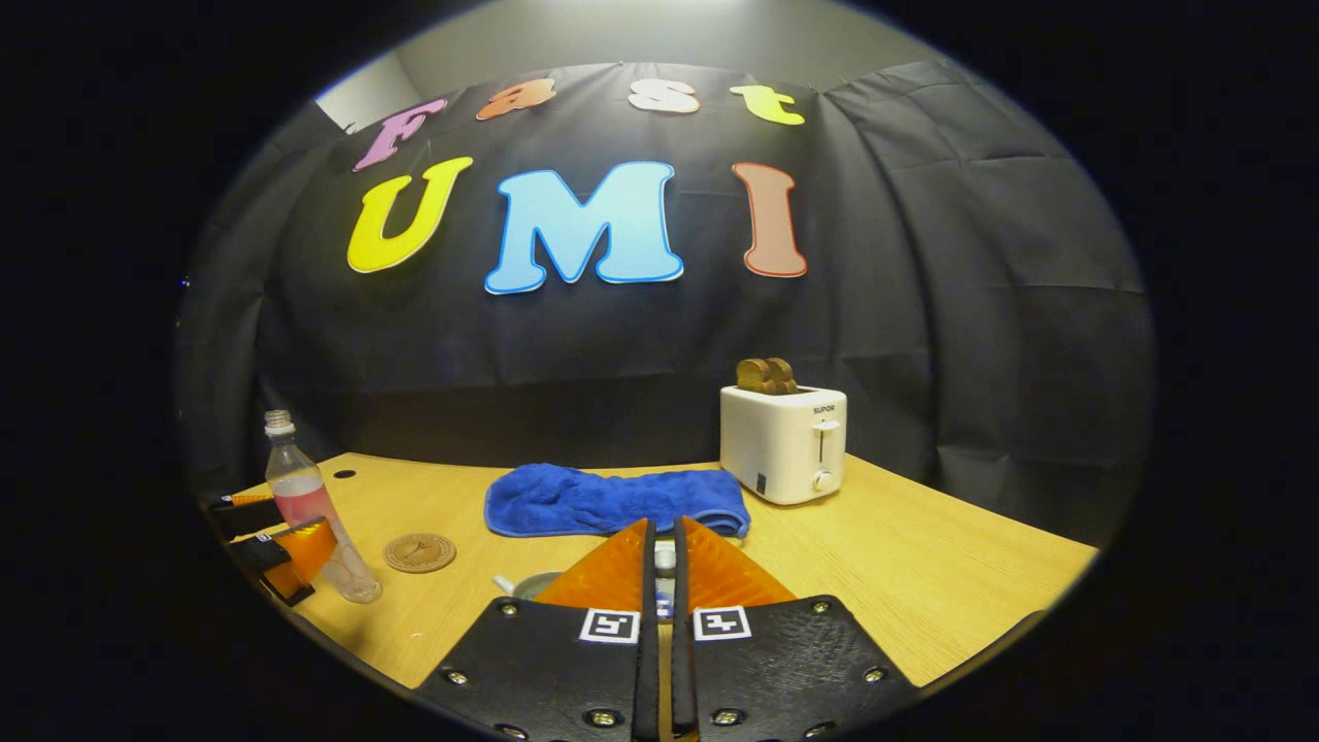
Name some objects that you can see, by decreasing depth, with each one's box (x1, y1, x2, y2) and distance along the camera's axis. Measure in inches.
1. blue letter M: [485, 162, 683, 295], 22.4 in
2. blue towel: [484, 464, 750, 537], 15.3 in
3. white toaster: [720, 385, 847, 505], 14.8 in

